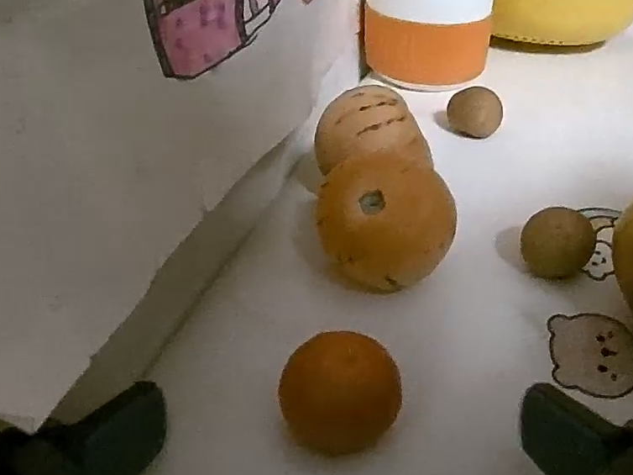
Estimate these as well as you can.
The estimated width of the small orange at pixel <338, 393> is 32 mm.
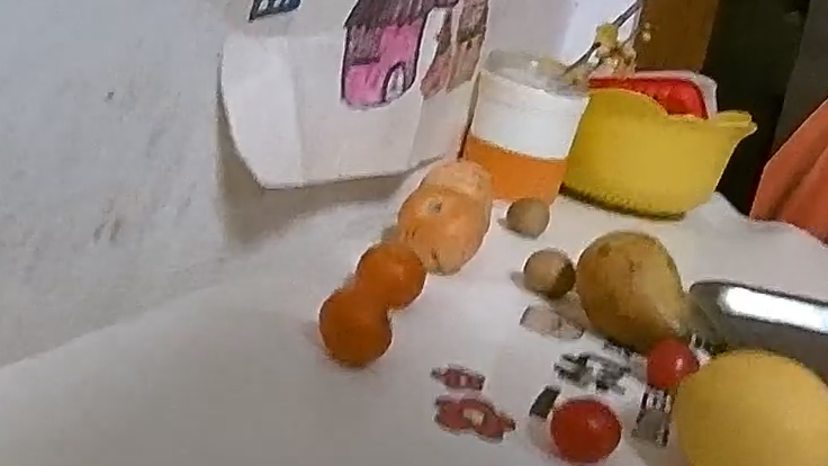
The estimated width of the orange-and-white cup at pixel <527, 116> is 77 mm.
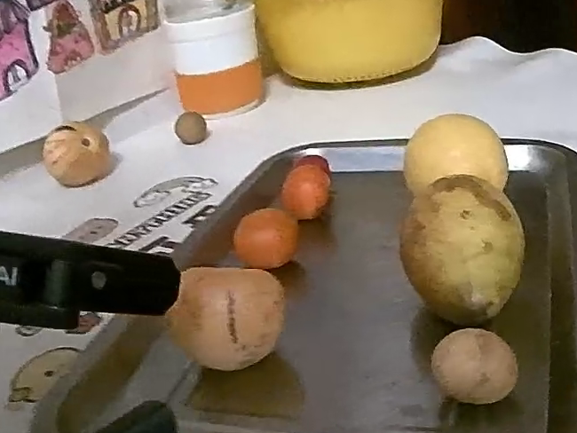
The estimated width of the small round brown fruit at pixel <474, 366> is 29 mm.
